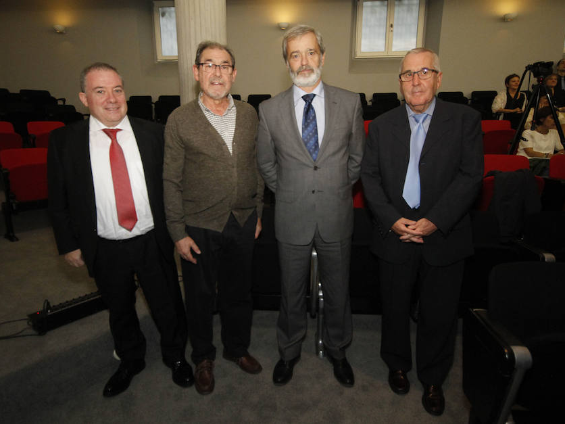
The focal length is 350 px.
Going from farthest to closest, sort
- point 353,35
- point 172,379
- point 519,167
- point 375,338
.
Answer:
point 353,35 > point 519,167 > point 375,338 > point 172,379

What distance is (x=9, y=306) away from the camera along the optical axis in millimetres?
2489

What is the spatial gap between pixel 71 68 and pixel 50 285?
9.31 meters

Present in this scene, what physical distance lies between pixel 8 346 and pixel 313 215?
1979mm

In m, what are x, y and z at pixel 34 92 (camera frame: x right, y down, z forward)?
(-6.34, -3.04, 9.11)

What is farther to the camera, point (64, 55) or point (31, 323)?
point (64, 55)

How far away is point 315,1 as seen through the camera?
28.5 ft

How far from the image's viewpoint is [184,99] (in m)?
3.28

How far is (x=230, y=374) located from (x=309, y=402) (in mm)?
482

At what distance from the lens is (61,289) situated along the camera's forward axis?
2.73 meters

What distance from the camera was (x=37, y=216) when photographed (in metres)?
4.18

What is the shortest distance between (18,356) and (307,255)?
176 cm

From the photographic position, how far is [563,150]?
427cm

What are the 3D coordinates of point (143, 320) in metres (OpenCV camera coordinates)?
(-0.97, 0.75, 2.47)

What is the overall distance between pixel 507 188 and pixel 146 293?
8.12ft

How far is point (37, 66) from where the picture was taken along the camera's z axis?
9.89 meters

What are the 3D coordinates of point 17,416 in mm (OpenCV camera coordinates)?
(-1325, 1023, 1779)

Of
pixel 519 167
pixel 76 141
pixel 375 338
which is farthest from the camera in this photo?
pixel 519 167

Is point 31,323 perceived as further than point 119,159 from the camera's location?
Yes

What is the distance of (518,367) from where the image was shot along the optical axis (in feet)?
3.44

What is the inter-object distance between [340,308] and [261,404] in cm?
64

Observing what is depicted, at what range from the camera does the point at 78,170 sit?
5.39 ft
